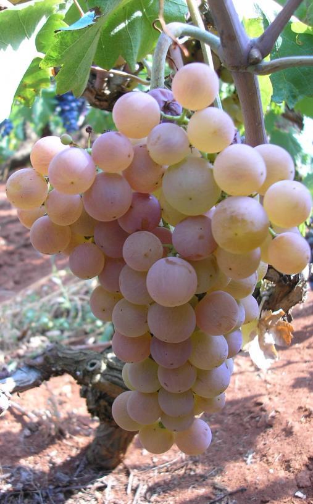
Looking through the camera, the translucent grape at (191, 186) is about 27.4cm away.
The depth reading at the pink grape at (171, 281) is 27.4cm.
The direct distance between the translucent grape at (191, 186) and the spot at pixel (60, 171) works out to 4.9cm.
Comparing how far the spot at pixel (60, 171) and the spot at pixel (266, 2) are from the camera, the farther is the spot at pixel (266, 2).
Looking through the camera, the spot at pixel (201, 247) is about 27.8cm away.
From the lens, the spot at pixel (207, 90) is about 27.1cm away.
